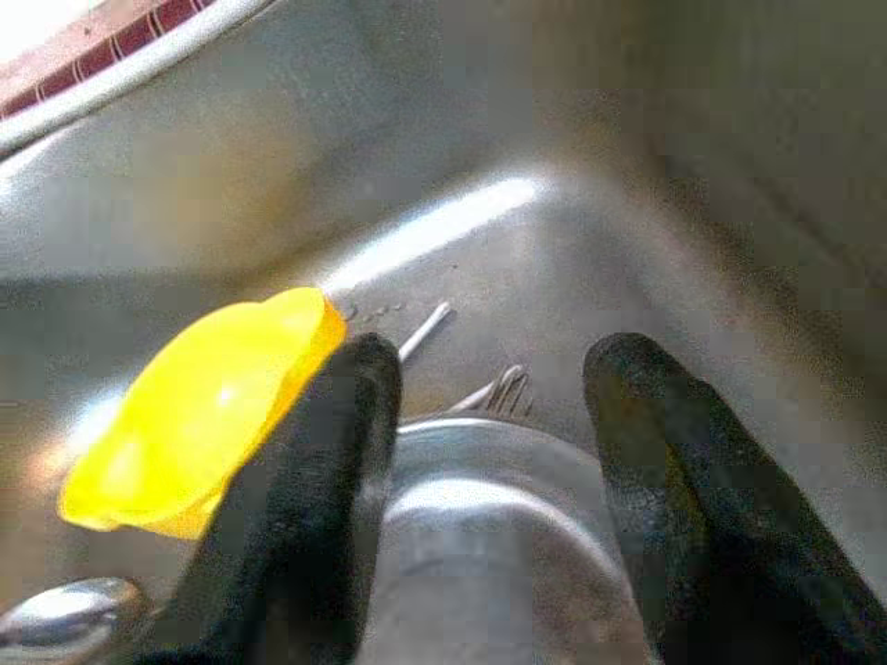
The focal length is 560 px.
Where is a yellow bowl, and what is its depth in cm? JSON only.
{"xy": [211, 395], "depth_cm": 24.9}
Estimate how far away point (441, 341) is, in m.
0.27
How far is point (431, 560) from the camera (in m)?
0.19
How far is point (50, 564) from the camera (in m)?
0.27
